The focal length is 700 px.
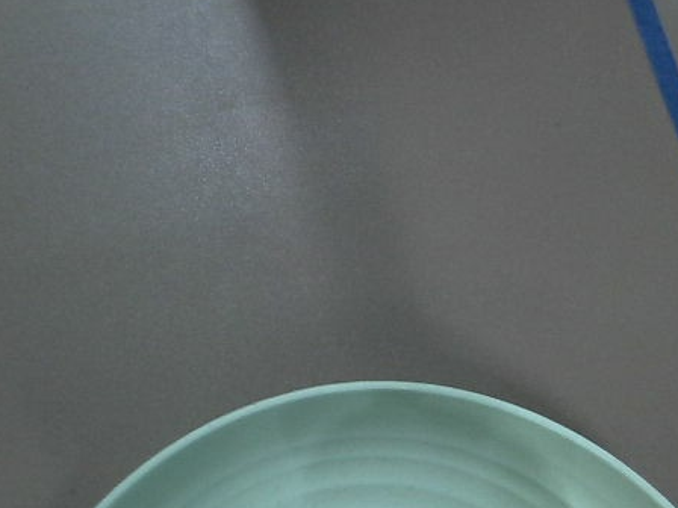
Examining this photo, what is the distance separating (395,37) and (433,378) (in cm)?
13.1

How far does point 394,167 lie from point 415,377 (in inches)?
3.03

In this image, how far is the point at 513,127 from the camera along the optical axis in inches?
10.61

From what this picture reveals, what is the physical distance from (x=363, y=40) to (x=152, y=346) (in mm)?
141

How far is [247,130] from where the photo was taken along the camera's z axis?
0.259 m

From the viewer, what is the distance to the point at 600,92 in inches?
10.88

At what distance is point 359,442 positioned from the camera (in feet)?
0.730

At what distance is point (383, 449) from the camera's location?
0.737ft

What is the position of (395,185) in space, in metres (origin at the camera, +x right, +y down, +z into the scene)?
(0.021, -0.025, 0.259)

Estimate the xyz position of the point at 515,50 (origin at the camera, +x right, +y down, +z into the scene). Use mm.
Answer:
(68, -79, 278)

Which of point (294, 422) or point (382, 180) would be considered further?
point (382, 180)

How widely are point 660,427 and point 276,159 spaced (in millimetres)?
163

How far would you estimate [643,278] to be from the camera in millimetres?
259

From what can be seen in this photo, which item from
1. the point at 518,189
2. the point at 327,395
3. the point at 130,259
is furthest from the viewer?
the point at 518,189

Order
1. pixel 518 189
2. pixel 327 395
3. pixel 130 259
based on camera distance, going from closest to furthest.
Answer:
1. pixel 327 395
2. pixel 130 259
3. pixel 518 189

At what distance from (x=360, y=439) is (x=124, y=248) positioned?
0.105m

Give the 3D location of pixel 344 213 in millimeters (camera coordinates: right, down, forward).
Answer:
(2, -15, 254)

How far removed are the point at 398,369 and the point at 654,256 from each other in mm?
103

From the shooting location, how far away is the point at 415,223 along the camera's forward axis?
0.256 meters

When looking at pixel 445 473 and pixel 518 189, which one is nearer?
pixel 445 473

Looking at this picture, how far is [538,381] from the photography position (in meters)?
0.246

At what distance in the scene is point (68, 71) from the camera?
25.8 centimetres

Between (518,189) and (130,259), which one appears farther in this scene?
(518,189)
